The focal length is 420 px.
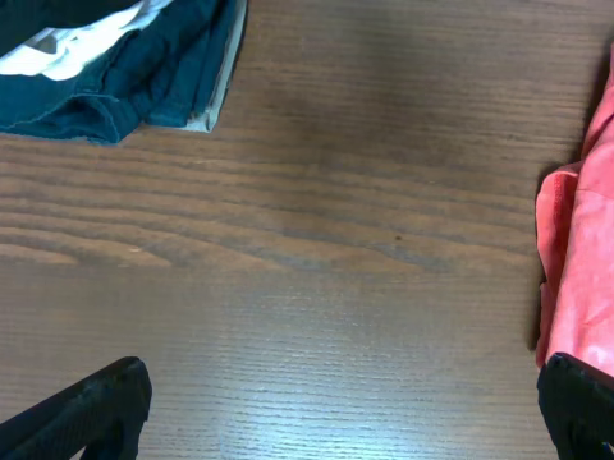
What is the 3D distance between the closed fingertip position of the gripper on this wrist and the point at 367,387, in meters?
0.180

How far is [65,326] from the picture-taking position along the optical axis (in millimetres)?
278

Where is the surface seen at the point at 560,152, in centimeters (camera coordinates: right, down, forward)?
(17.4, -5.3, 26.8)

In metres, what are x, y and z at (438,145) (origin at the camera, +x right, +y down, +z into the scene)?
(0.089, -0.058, 0.275)

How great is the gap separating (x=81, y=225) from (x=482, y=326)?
270 millimetres

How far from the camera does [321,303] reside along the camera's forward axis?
26.8cm

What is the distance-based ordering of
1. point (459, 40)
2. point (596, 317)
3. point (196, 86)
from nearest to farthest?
1. point (596, 317)
2. point (196, 86)
3. point (459, 40)

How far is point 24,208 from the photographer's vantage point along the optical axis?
290 millimetres

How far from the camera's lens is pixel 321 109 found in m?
0.284

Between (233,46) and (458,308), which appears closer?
(458,308)

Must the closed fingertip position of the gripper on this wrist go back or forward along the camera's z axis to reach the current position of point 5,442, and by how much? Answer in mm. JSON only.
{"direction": "back", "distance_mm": 32}

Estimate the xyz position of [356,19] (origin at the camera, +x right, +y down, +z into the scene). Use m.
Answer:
(0.035, -0.149, 0.290)

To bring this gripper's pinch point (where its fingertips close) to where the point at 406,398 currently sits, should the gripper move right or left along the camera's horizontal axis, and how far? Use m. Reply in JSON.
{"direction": "right", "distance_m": 0.055}

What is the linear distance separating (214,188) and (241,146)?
0.110 feet

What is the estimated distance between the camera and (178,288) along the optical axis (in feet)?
0.905

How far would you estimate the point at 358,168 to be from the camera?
277mm

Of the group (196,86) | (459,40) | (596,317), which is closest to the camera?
(596,317)

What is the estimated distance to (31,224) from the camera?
288 millimetres

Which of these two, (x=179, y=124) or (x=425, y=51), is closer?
(x=179, y=124)

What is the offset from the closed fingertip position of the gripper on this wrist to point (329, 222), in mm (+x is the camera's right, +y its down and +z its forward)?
(7, -38, 179)

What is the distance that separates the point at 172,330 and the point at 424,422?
0.557ft

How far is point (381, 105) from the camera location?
281mm

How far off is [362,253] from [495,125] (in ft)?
0.418

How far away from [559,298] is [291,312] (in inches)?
6.43

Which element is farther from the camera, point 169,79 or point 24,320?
point 24,320

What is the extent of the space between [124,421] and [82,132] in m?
0.196

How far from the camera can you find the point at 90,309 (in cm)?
27.8
